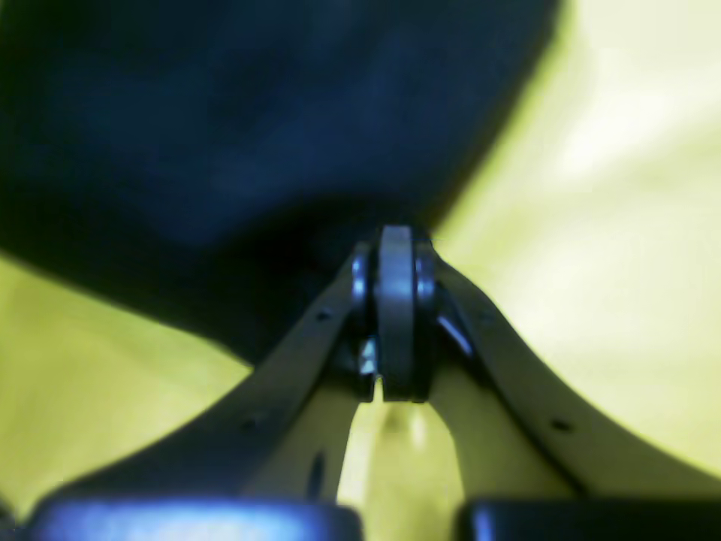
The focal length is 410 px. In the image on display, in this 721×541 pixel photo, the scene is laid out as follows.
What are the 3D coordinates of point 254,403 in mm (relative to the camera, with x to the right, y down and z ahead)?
(-16, 20, 63)

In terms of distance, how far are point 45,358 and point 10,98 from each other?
5.86 inches

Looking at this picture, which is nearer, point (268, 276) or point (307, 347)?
point (307, 347)

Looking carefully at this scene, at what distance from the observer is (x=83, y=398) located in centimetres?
24.9

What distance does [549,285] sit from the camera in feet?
0.69

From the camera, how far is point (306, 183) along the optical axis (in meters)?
0.23

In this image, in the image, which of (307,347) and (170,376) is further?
(170,376)

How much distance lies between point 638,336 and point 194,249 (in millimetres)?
239

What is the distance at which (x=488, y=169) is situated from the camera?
225 mm

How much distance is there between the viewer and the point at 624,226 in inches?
8.37

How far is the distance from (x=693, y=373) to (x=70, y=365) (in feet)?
1.12

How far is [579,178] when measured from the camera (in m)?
0.22

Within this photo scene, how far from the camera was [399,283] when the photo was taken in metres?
0.09

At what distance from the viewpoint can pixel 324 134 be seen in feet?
0.77

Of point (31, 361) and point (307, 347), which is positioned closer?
point (307, 347)

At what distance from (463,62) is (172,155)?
0.17 metres

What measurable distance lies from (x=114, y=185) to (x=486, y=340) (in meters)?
0.23

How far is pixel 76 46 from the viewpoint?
0.25 m

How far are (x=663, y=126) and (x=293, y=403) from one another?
263 mm

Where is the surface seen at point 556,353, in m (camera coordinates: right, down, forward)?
(0.101, 0.043, 0.204)

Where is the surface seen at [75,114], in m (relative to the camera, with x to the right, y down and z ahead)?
(-0.160, -0.088, 0.248)
